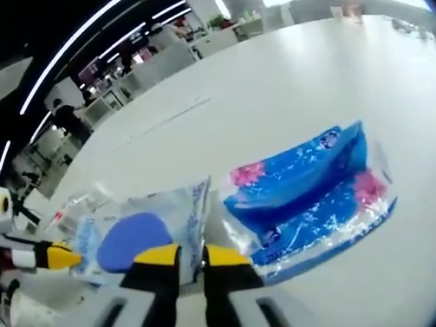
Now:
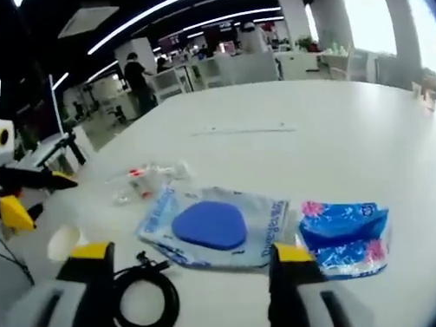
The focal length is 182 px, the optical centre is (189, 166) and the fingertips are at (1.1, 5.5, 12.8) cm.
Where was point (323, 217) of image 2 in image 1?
[268, 177]
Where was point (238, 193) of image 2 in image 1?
[152, 195]
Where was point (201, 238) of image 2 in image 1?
[124, 263]
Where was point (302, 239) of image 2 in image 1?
[237, 224]
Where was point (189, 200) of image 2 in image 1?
[108, 224]
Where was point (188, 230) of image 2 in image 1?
[111, 258]
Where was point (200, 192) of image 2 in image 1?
[119, 210]
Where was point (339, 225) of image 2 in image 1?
[297, 176]
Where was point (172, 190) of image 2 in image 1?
[92, 219]
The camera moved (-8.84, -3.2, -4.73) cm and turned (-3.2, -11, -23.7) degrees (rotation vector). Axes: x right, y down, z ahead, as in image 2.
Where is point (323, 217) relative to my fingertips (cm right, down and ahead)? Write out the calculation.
Same point in image 1: (268, 177)
Lens distortion: too large to triangulate
Depth ≈ 18.5 cm
Right of the camera ≈ 17.6 cm
Down from the camera ≈ 6.7 cm
Offset = (right, down, depth) - fingertips = (17.6, 6.7, 18.5) - (1.1, 5.5, 12.8) = (16.5, 1.2, 5.7) cm
Between the fingers? no
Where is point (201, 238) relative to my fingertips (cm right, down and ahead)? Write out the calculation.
Same point in image 1: (124, 263)
Lens distortion: too large to triangulate
Depth ≈ 23.1 cm
Right of the camera ≈ 1.6 cm
Down from the camera ≈ 9.6 cm
Offset = (right, down, depth) - fingertips = (1.6, 9.6, 23.1) - (1.1, 5.5, 12.8) = (0.5, 4.1, 10.3) cm
Between the fingers? no
